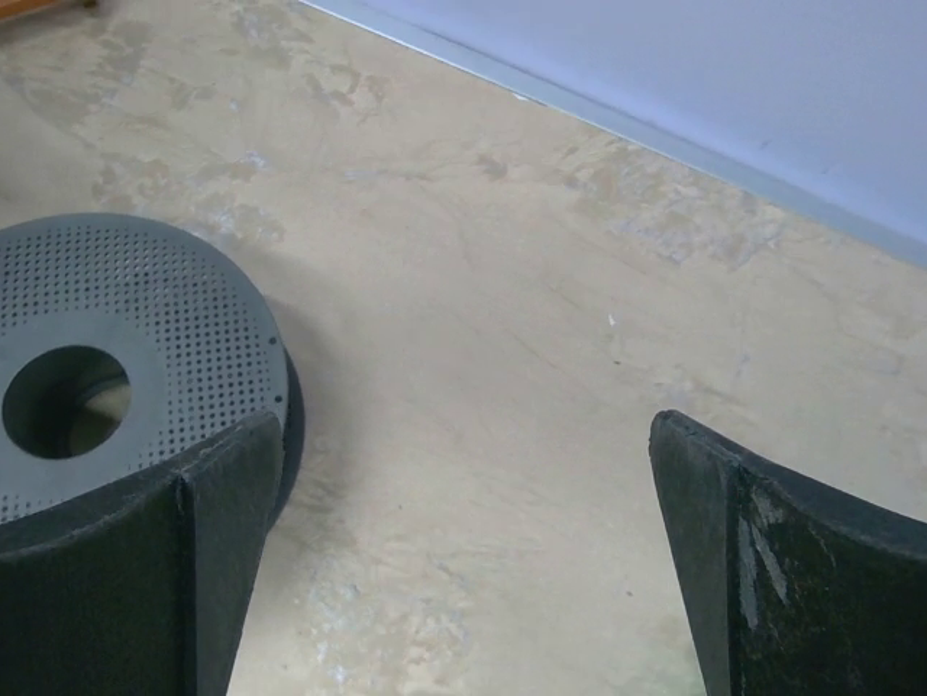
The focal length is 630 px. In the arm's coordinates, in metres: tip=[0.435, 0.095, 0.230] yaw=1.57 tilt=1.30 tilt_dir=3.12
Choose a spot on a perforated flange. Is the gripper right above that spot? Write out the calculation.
Perforated flange: pixel (87, 286)
Spot straight below the gripper: (432, 538)
Gap right in the image: about -0.175 m
Gap up in the image: about 0.107 m
Image right, in the arm's axes = (cos(yaw), sin(yaw)) = (cos(1.57), sin(1.57)) = (0.001, 1.000)
Image up, in the arm's axes = (-sin(yaw), cos(yaw)) = (-1.000, 0.001)
Move = gap right * image right + gap up * image up = -0.175 * (0.001, 1.000) + 0.107 * (-1.000, 0.001) = (-0.107, -0.175) m
Goal = tip + move = (0.435, 0.095) + (-0.107, -0.175) = (0.328, -0.080) m
Length of the move = sqrt((-0.107)^2 + (-0.175)^2) = 0.205 m
Lined up (within 0.02 m)? 0.205 >= 0.02, so no
